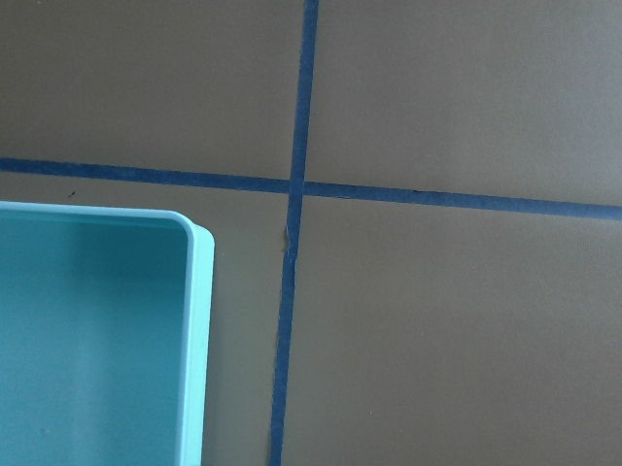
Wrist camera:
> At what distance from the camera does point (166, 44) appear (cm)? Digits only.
32.6
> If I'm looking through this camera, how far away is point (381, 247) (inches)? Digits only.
13.2
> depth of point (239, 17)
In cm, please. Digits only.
32.7
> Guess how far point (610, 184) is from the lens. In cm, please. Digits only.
34.0
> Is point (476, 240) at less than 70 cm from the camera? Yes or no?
Yes.
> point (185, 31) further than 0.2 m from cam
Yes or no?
Yes.
